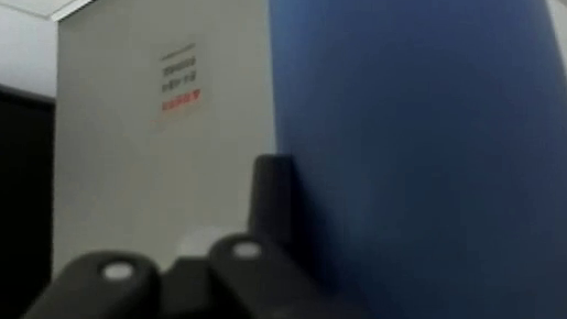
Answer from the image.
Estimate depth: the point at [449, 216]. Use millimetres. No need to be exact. Around 138 millimetres.
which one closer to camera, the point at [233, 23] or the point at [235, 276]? The point at [235, 276] is nearer.
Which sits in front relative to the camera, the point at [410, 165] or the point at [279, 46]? the point at [410, 165]
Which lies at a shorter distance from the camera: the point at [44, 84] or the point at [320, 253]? The point at [320, 253].
